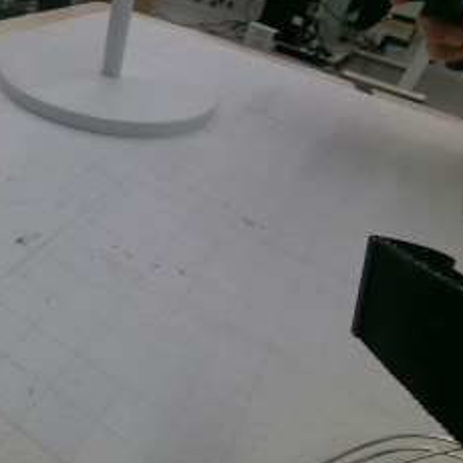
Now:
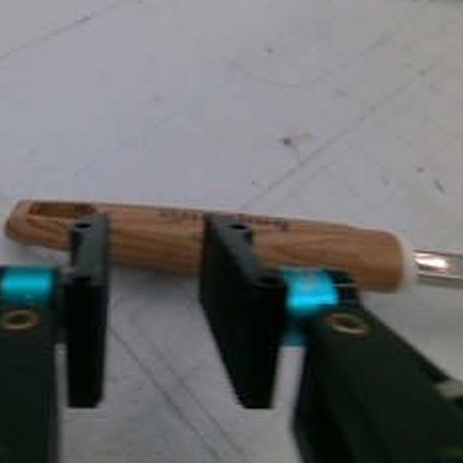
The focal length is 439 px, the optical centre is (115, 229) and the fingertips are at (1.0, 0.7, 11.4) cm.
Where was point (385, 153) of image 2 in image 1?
[91, 239]
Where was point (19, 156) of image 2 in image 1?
out of view
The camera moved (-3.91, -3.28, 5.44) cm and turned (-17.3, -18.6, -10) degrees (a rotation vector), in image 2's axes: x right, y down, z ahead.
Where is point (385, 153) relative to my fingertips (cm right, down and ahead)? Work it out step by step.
Match in image 1: (91, 239)
Lens distortion: small
Corrected for the turn = (91, 239) rotated by (17.3, 18.6, 10) degrees = (250, 109)
Disparity in x = 250 − 385 = -135 px
Pixels from centre = 250 − 115 = 135 px
Depth = (focal length × move right − pixels from centre × move ahead) ÷ disparity = (439 × (-3.91) − 135 × 5.44) ÷ (-135) = (-1716.49 − 734.4) ÷ (-135) = -2450.89 ÷ (-135) = 18.2 cm
Right of the camera ≈ 11.4 cm
Down from the camera ≈ -3.2 cm
Offset = (right, down, depth) − fingertips = (11.4, -3.2, 18.2) − (1.0, 0.7, 11.4) = (10.4, -3.9, 6.8) cm
If I closed now, would that point be between the fingertips? no
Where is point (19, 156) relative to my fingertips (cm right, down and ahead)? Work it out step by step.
Match in image 1: out of view, so can't triangulate
Depth by eye ≈ 17.3 cm
Right of the camera = (x − centre x) × depth ÷ focal length = (19 − 115) × 17.3 ÷ 439 = -3.8 cm
Down from the camera = (y − centre y) × depth ÷ focal length = (156 − 229) × 17.3 ÷ 439 = -2.9 cm
Offset = (right, down, depth) − fingertips = (-3.8, -2.9, 17.3) − (1.0, 0.7, 11.4) = (-4.8, -3.6, 5.9) cm
If I closed now, would that point be between the fingertips? no
